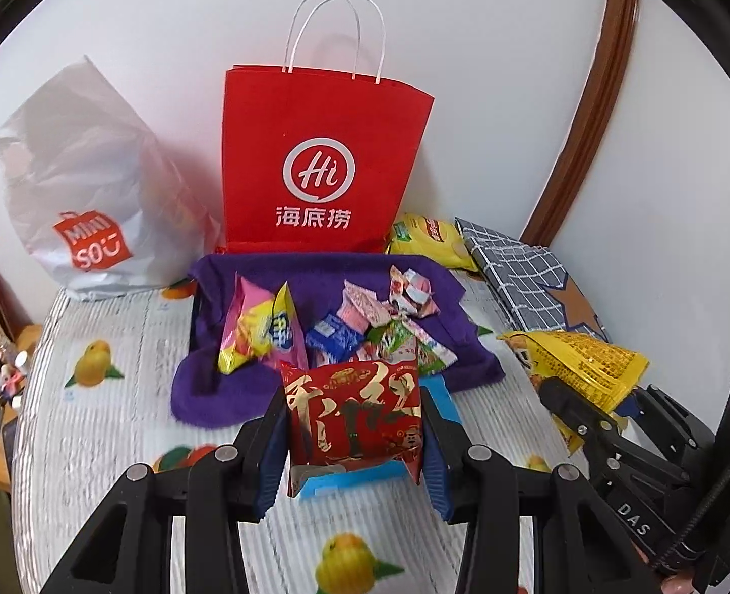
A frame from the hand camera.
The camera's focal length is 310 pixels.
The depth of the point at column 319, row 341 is 31.8cm.
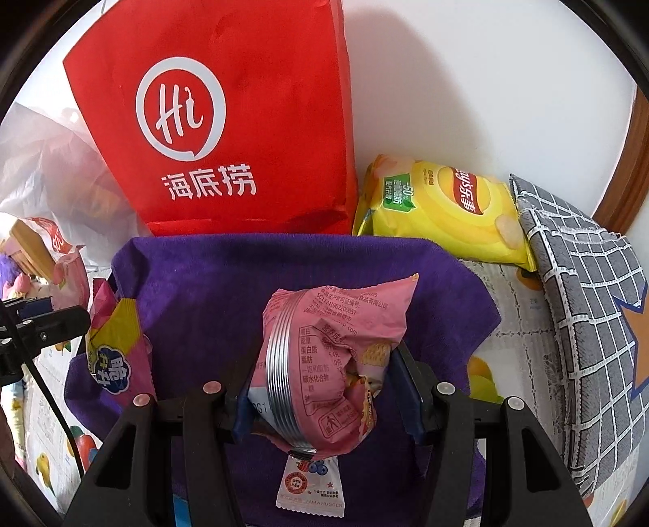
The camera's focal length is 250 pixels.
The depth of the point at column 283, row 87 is 10.6cm.
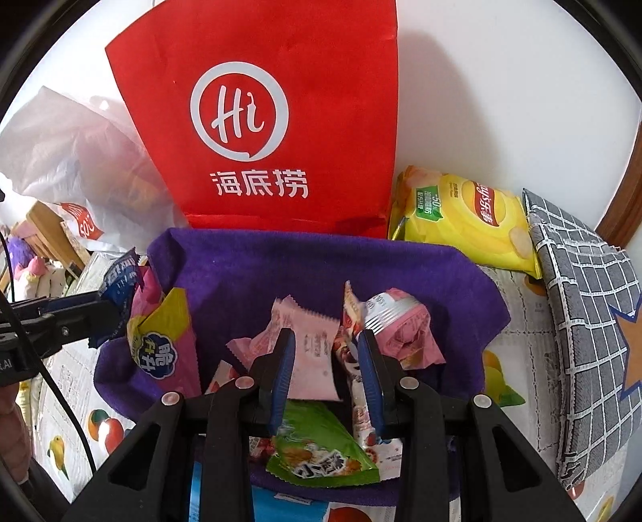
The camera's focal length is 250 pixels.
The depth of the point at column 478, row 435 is 5.0cm.
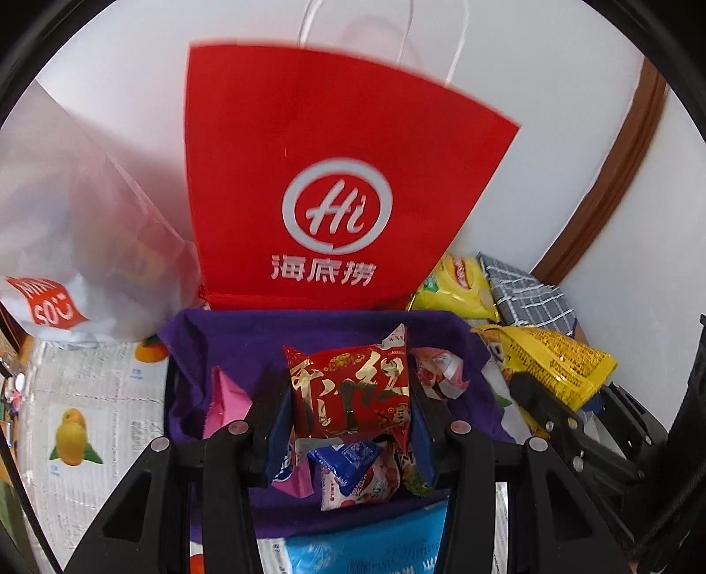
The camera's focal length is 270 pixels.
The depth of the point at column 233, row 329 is 26.1cm.
